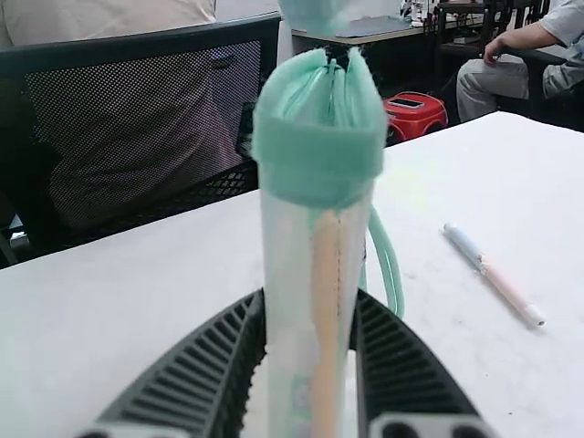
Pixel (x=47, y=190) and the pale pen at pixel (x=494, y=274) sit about 67.8 centimeters from each other.
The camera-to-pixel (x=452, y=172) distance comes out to 55.8 centimeters.
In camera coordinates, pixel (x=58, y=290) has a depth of 42.4 centimeters.
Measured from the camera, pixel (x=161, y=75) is 67.1 centimeters away.
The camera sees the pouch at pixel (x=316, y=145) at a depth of 9.2 centimeters.
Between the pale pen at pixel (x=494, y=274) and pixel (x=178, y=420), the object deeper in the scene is the pale pen at pixel (x=494, y=274).
